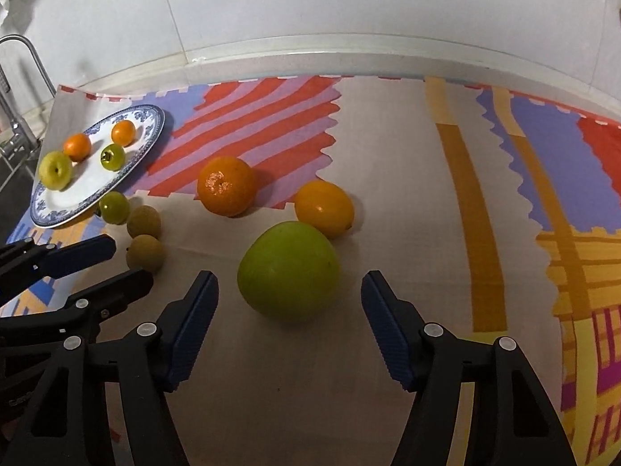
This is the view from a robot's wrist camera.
Query: gripper aperture needed for the green apple at 289,273 (millimetres)?
Result: 47
Query: Who is nearer to the camera, the smaller orange at 227,188 or the blue-patterned plate?
Result: smaller orange
Query: How far apart are the green apple at 289,273 and the blue-patterned plate at 90,190 in real space, point to point (millimetres)?
Result: 258
Query: Guess how far the green apple at 289,273 is from the lens. I need it in millimetres.
Result: 113
